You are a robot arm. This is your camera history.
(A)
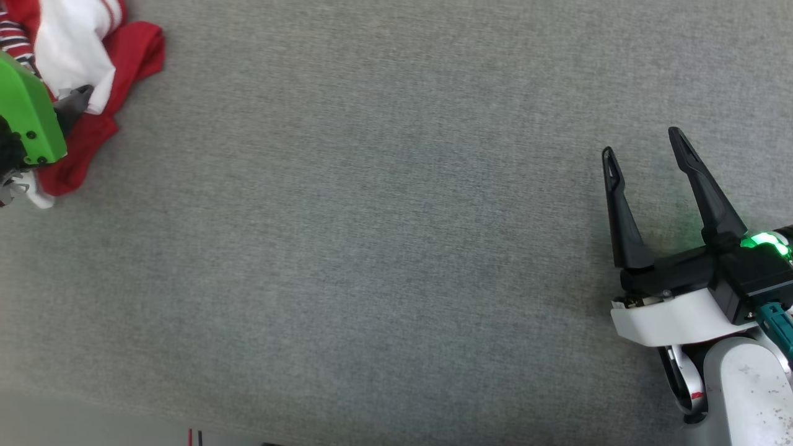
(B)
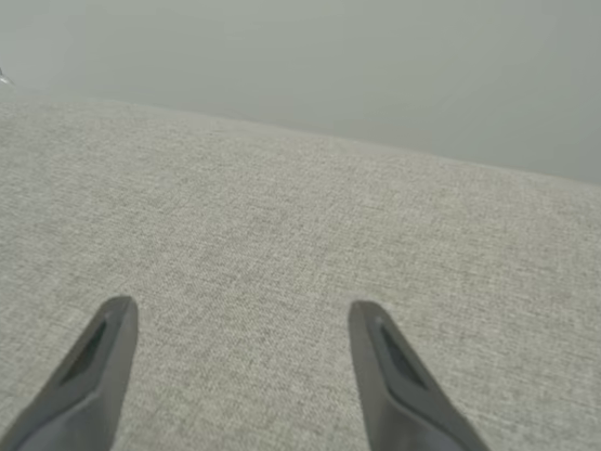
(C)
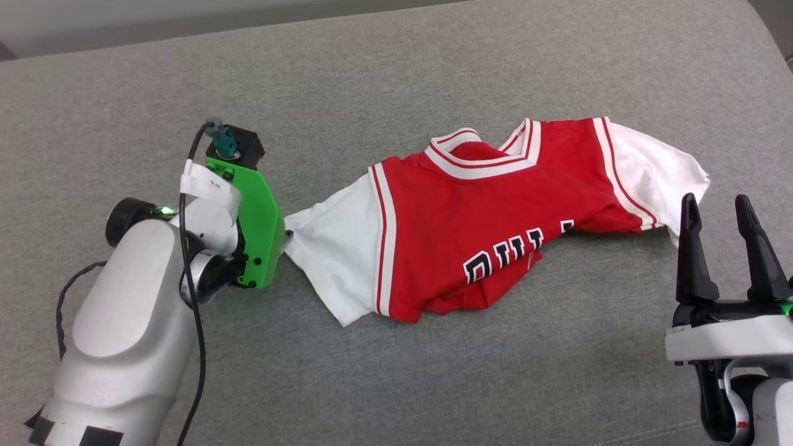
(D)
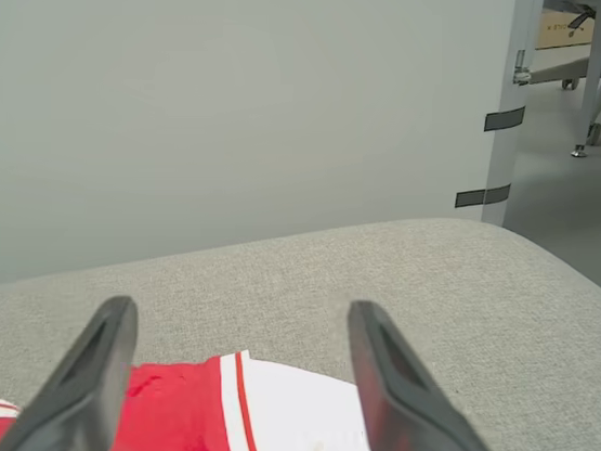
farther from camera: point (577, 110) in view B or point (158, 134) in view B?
Point (577, 110) in view B lies farther out.
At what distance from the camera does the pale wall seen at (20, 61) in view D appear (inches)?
20.3 inches, roughly.
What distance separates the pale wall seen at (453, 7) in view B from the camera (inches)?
Roughly 17.6 inches from the viewpoint.
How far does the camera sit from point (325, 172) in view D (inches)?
24.9 inches, roughly.
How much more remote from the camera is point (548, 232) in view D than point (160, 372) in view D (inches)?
37.7 inches more distance.
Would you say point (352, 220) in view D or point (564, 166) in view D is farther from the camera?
Point (564, 166) in view D is the more distant one.
